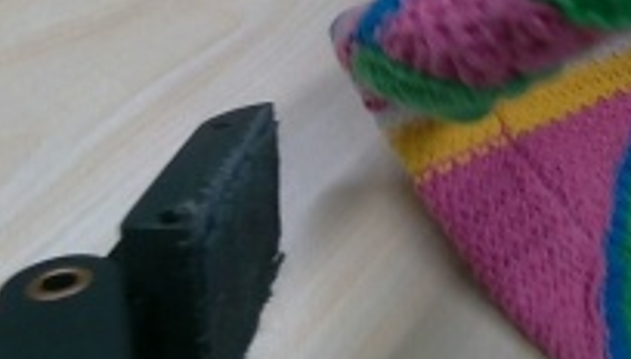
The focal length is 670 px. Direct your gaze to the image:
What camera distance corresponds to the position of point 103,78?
0.20m

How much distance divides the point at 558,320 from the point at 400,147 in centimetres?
5.8

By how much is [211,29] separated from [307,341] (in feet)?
0.36

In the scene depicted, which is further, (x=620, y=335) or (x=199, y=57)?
(x=199, y=57)

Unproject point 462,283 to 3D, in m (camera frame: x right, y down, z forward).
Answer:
(0.038, 0.027, 0.174)

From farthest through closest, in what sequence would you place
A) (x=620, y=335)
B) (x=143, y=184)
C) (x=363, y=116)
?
(x=363, y=116)
(x=143, y=184)
(x=620, y=335)

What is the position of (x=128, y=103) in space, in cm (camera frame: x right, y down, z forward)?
(-5.2, -2.2, 19.7)

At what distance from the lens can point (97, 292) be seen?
69mm

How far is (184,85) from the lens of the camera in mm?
203

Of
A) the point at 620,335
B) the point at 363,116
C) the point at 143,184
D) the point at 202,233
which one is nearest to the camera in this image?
the point at 202,233

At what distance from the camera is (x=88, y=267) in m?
0.07

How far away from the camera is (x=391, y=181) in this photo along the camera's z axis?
0.19 meters

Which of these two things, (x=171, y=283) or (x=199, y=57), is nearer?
(x=171, y=283)

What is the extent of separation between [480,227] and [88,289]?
119 millimetres

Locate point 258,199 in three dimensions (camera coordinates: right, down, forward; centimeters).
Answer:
(-0.7, 0.3, 9.4)

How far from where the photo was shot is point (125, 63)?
0.676ft

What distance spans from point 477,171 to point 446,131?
1.3 cm

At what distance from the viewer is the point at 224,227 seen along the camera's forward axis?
7.8 centimetres

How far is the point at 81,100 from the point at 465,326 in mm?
121

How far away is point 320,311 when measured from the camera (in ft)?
0.54

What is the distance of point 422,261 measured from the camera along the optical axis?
0.18 m
